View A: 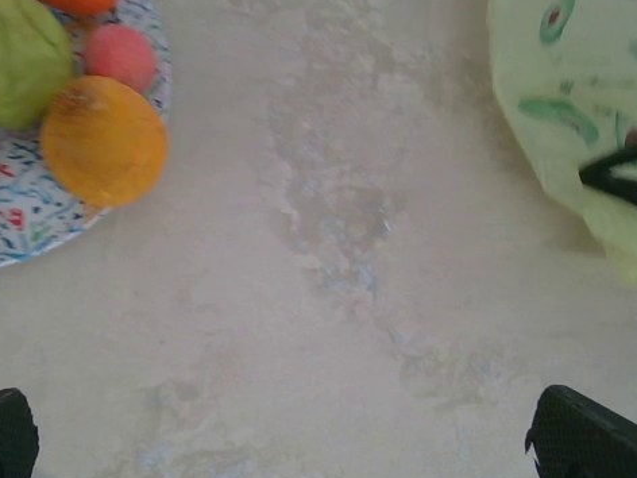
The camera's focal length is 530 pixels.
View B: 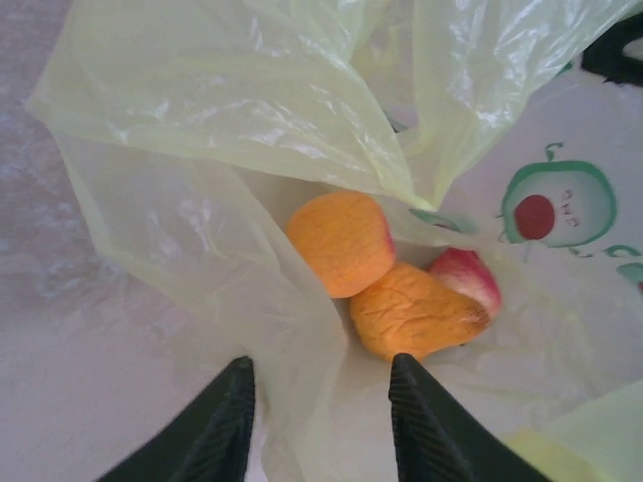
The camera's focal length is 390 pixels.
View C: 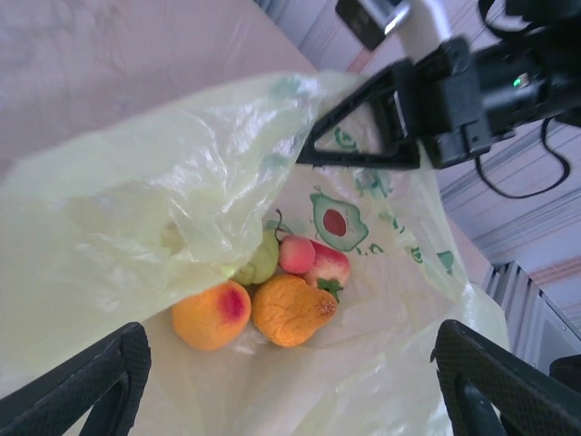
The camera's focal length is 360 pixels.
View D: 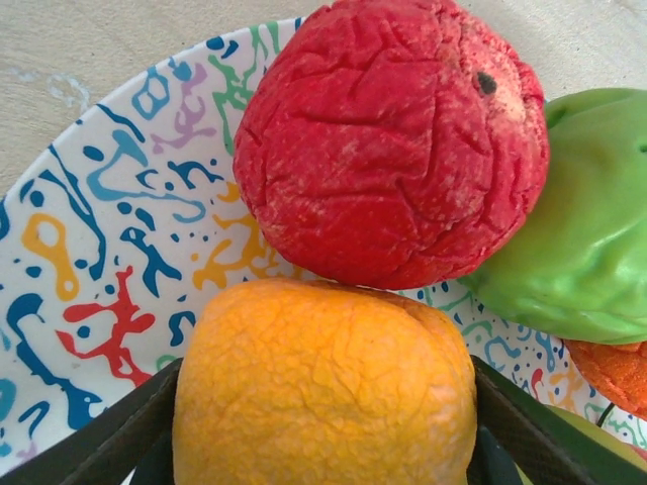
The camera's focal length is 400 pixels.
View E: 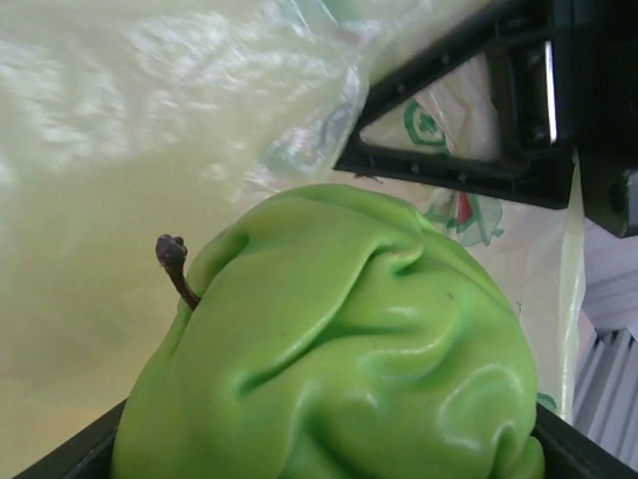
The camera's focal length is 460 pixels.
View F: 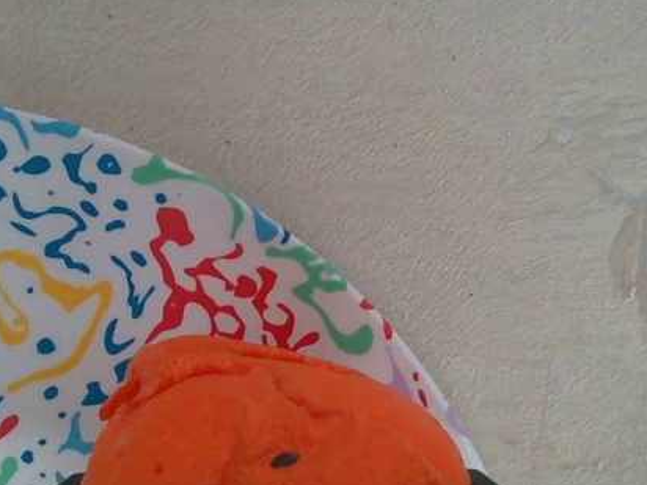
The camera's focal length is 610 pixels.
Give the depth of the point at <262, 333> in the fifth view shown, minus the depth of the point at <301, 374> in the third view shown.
-28.6 centimeters

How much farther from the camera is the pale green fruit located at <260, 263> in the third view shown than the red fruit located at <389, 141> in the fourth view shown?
27.2 centimeters

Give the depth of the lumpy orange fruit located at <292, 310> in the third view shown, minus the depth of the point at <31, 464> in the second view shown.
14.9 centimeters

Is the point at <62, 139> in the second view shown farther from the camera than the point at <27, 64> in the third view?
no

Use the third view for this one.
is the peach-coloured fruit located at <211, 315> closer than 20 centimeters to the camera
no

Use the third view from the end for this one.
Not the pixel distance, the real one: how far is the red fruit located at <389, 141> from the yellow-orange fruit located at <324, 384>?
4.3 centimeters

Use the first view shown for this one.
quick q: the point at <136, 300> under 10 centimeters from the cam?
no

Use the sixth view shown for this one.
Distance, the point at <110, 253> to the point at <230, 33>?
5.5 centimeters

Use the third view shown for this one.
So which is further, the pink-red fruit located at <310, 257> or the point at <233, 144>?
the pink-red fruit located at <310, 257>

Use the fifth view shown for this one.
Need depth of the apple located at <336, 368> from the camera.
6.4 centimeters

